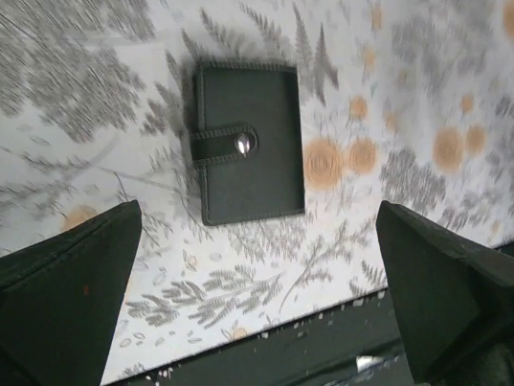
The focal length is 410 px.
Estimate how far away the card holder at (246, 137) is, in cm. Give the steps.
Real span ≈ 10.1 cm
Edges: (240, 62), (250, 219)
Apparent span = √((250 − 240)² + (219 − 62)²) = 157 px
Distance from the camera = focal length × real span / apparent span = 410 × 10.1 / 157 = 26.4 cm
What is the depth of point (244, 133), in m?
0.26
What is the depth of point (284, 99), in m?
0.28
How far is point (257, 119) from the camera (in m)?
0.27
